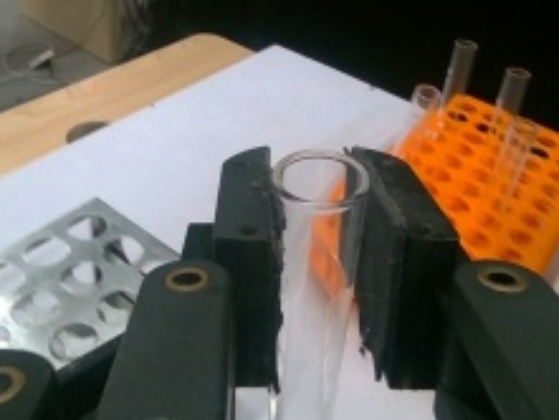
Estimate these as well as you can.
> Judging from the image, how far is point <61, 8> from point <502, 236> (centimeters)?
Approx. 200.2 centimetres
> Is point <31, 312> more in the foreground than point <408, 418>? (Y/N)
Y
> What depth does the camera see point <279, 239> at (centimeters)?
Approx. 8.7 centimetres
